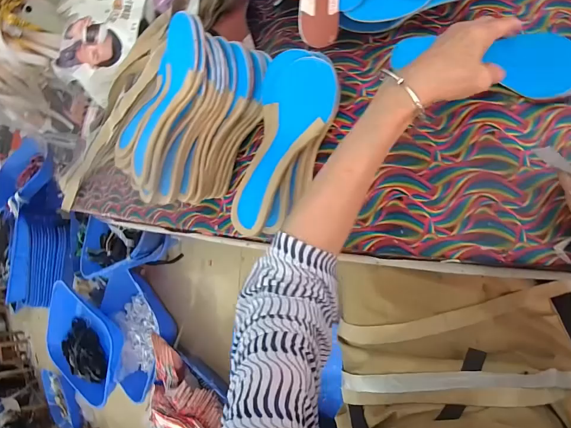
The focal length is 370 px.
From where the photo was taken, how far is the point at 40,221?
1.869m

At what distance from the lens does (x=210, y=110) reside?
449mm

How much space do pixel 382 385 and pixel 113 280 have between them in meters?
1.557

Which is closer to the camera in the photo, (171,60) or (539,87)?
(539,87)

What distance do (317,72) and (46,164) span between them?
215.2cm

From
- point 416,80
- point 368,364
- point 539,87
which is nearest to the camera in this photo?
point 416,80

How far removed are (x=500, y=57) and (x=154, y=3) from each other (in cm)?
64.7

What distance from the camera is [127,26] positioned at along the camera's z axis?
608mm

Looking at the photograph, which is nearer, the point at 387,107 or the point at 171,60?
the point at 387,107

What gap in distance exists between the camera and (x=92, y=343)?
1.555m

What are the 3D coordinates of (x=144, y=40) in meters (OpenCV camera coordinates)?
(-0.292, -0.329, 0.618)

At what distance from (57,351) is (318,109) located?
1.927 meters

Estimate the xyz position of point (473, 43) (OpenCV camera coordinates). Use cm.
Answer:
(15.6, -15.1, 26.0)

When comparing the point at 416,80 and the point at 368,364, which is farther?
the point at 368,364

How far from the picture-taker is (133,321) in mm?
1589

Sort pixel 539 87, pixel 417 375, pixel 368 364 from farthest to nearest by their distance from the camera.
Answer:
pixel 368 364 → pixel 417 375 → pixel 539 87

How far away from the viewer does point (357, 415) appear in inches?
17.34

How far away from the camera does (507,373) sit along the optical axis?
358mm

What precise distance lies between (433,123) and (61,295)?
6.130 feet

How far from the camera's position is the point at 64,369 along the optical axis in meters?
1.541

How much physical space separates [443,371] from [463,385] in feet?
0.115

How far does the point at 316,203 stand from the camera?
1.015 ft

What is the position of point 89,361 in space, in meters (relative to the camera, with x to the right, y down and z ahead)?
(-1.012, 0.712, 1.518)
